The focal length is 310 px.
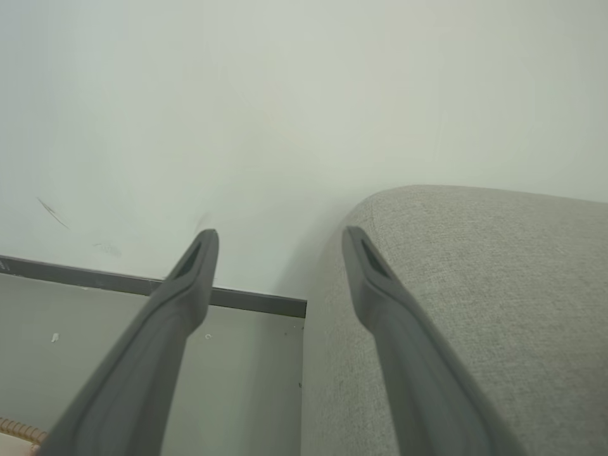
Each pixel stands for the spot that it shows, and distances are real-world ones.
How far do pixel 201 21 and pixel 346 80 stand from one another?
0.520 feet

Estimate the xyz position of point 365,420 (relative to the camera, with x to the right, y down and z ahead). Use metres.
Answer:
(0.035, 0.111, 0.184)

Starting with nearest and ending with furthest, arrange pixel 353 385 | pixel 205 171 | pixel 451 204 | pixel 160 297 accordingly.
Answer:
pixel 160 297, pixel 353 385, pixel 451 204, pixel 205 171

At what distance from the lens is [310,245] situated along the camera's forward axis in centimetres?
47.0

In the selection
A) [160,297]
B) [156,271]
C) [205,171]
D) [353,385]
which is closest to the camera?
[160,297]

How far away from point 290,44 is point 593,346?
323 mm

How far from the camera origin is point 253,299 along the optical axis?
0.55 metres

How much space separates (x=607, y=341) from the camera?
6.90 inches

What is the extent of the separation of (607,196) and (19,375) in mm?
824

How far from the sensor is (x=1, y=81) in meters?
0.33

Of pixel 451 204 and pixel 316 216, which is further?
pixel 316 216

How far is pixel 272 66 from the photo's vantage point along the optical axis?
12.63 inches

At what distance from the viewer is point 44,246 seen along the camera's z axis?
500 millimetres

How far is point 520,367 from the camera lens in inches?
6.51

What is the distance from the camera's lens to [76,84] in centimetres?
33.3

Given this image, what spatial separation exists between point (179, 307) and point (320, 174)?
0.34 metres

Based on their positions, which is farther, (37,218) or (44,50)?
(37,218)

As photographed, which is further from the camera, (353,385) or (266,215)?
(266,215)

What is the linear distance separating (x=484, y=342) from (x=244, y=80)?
1.026 ft

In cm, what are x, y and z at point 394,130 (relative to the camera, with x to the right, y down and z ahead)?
(10.1, -10.9, 36.1)

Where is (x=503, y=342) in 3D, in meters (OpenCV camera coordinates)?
(0.105, 0.061, 0.176)

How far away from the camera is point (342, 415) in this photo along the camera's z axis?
8.08 inches

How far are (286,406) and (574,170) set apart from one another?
46.9 centimetres
